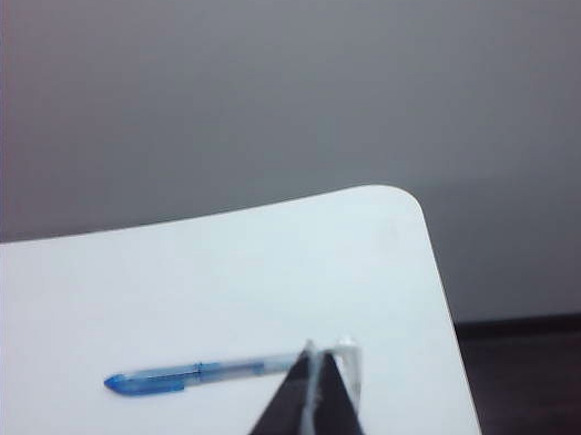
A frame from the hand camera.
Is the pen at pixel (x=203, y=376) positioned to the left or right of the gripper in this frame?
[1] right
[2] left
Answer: [2] left
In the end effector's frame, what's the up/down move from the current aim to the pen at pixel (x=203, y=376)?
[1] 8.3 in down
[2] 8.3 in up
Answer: [1] 8.3 in down
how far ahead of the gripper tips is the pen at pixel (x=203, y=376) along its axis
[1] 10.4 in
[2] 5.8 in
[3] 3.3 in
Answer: [2] 5.8 in
